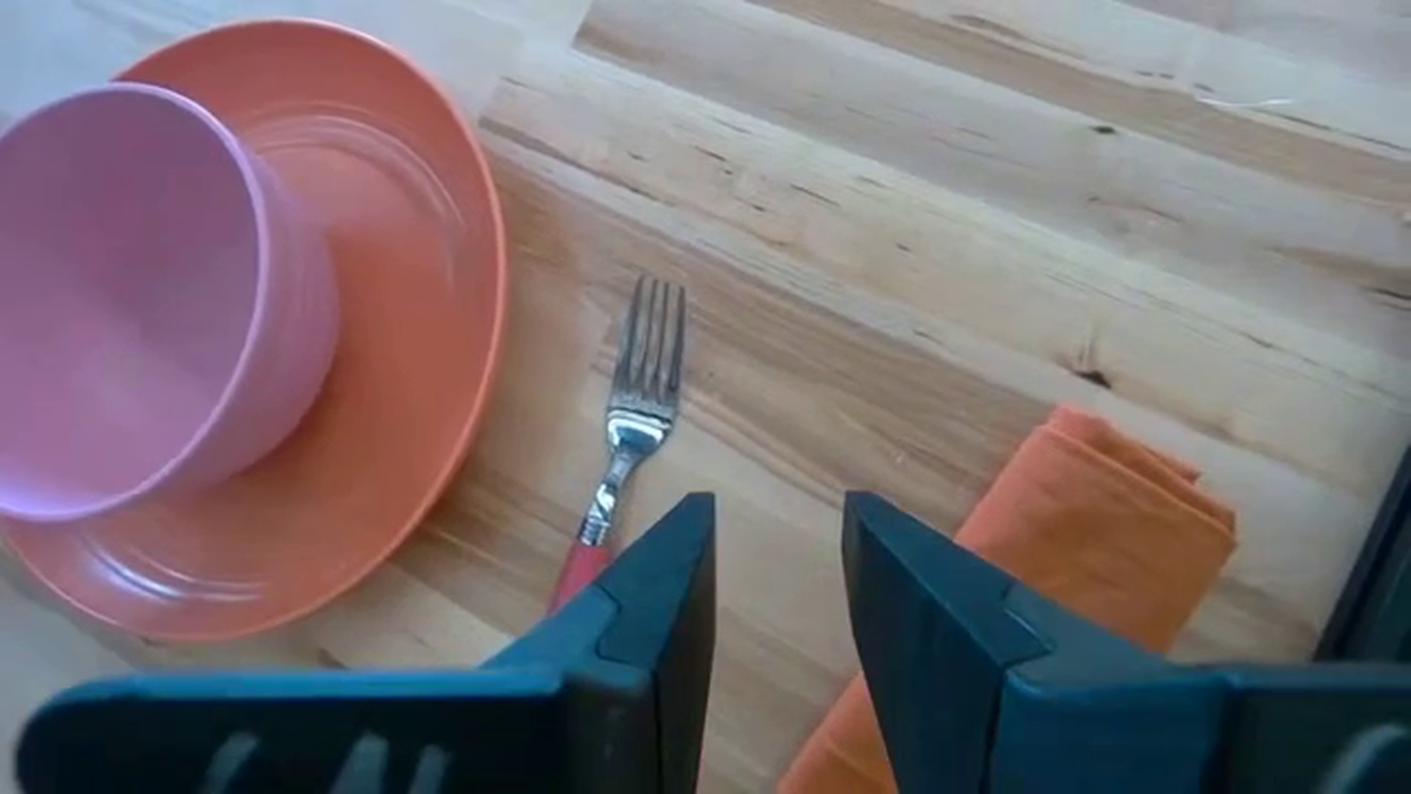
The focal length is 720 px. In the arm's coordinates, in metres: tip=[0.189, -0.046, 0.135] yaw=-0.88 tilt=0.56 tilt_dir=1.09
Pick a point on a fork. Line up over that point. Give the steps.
Fork: at (629, 442)
Where the gripper would land: (846, 516)
Error right in the image ≈ -0.081 m
Error up in the image ≈ 0.028 m
Image right, in the arm's axes = (cos(yaw), sin(yaw)) = (cos(-0.88), sin(-0.88)) = (0.637, -0.771)
Image up, in the arm's axes = (-sin(yaw), cos(yaw)) = (0.771, 0.637)
Move = error right · image right + error up · image up = -0.081 · (0.637, -0.771) + 0.028 · (0.771, 0.637) = (-0.030, 0.080) m
Target = tip + move = (0.189, -0.046) + (-0.030, 0.080) = (0.159, 0.034) m
Distance to move = √((-0.030)² + 0.080²) = 0.085 m
Lined up before moving (within 0.02 m)? 0.085 ≥ 0.02, so no
